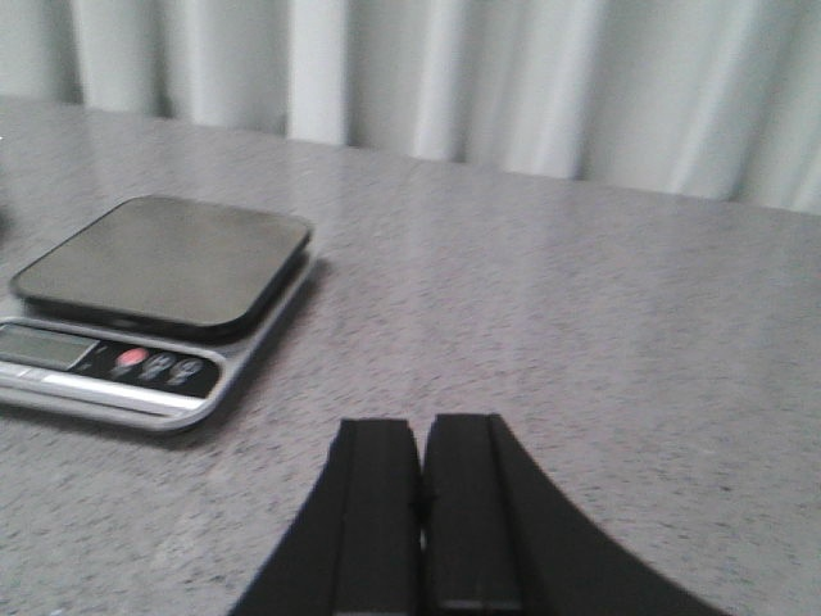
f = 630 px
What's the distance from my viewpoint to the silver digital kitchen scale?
I'd estimate 335 mm.
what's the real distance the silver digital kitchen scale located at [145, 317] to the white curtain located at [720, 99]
It comes to 564 mm.
